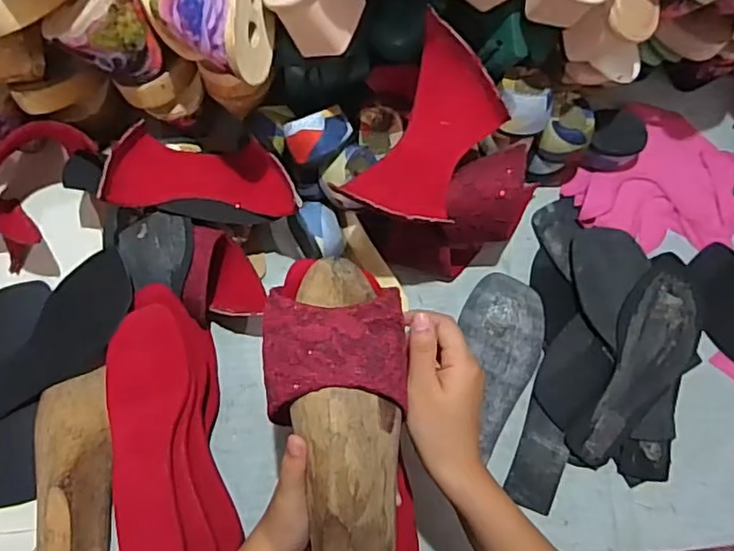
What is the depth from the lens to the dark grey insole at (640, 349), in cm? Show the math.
Opposite edges: (678, 262), (589, 467)
Real size across the line of sight ≈ 21.4 cm
Apparent size = √((678 − 589)² + (467 − 262)²) = 223 px
Focal length ≈ 600 px
Distance = focal length × real size ÷ apparent size = 600 × 21.4 ÷ 223 = 57.6 cm
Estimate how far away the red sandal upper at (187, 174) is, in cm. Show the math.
Opposite edges: (98, 183), (299, 200)
Real size across the line of sight ≈ 18.3 cm
Apparent size = √((299 − 98)² + (200 − 183)²) = 202 px
Distance = focal length × real size ÷ apparent size = 600 × 18.3 ÷ 202 = 54.4 cm
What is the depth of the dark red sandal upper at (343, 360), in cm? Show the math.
Opposite edges: (262, 357), (408, 357)
Real size across the line of sight ≈ 9.7 cm
Apparent size = 408 − 262 = 146 px
Distance = focal length × real size ÷ apparent size = 600 × 9.7 ÷ 146 = 39.9 cm
